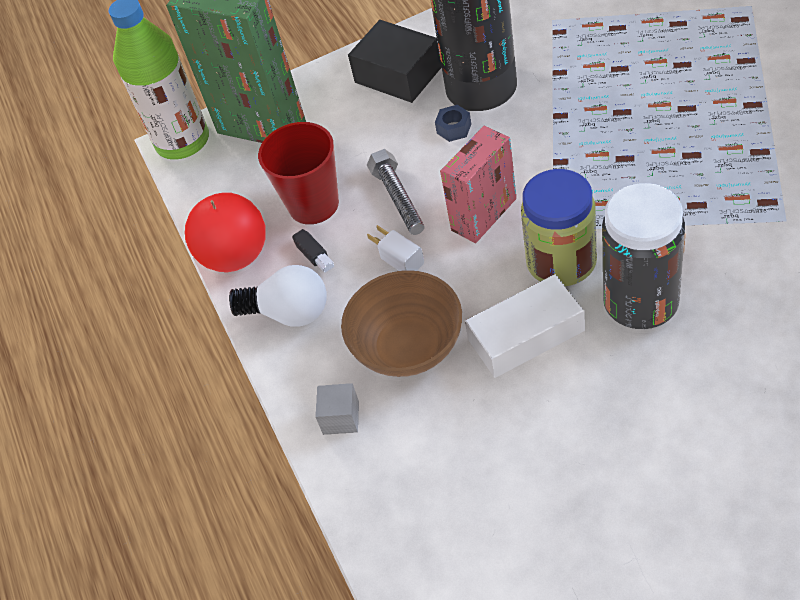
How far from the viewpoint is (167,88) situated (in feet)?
3.680

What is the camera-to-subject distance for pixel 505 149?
1.026 metres

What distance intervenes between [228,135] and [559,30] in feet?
1.228

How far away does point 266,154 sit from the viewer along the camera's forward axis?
42.47 inches

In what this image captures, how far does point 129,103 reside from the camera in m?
2.396

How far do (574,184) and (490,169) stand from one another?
0.091 m

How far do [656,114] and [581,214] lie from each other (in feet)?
0.776

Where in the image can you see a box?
[395,60]

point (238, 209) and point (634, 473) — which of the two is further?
point (238, 209)

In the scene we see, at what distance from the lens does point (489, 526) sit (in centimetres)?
89.5

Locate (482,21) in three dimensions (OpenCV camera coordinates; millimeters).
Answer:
(79, -265, 1076)

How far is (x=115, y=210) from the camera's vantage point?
2215 mm

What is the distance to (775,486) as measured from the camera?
2.881 feet

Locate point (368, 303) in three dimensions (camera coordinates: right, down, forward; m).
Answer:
(-0.028, 0.003, 1.013)

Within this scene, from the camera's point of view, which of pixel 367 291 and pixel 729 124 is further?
pixel 729 124

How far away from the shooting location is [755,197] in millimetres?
1047

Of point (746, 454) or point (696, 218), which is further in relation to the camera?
point (696, 218)

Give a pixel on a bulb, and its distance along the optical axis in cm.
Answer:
(283, 297), 100.0 cm

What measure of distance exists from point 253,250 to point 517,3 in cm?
43.9
